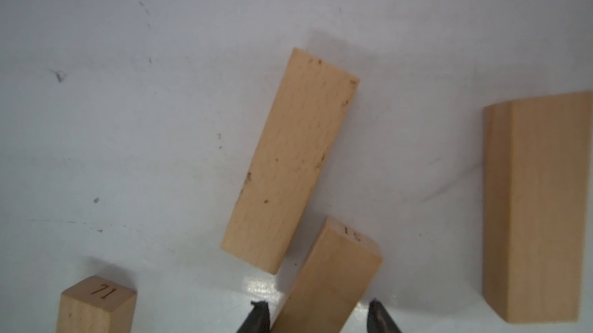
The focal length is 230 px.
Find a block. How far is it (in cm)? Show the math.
Position in the image: (317, 88)
Edge pixels: (245, 260), (327, 63)
Size in pixels = √((327 − 245)² + (260 − 63)²) = 213 px
True size ≈ 7.4 cm
Distance = focal length × true size ÷ size in pixels = 230 × 7.4 ÷ 213 = 8.0 cm
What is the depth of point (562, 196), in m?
0.08
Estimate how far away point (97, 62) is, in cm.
9.8
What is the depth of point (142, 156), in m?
0.10
